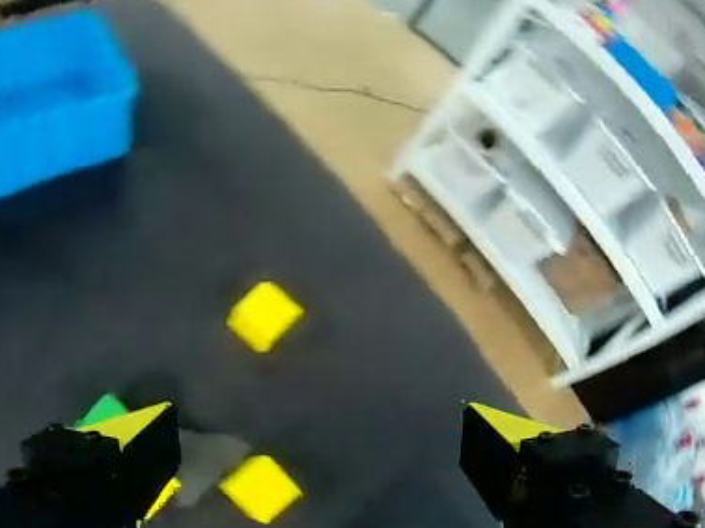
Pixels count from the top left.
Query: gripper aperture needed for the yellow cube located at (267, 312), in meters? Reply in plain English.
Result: The yellow cube located at (267, 312) has a width of 0.044 meters.
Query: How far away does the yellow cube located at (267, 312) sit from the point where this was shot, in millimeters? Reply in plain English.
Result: The camera sees the yellow cube located at (267, 312) at a depth of 250 millimeters.
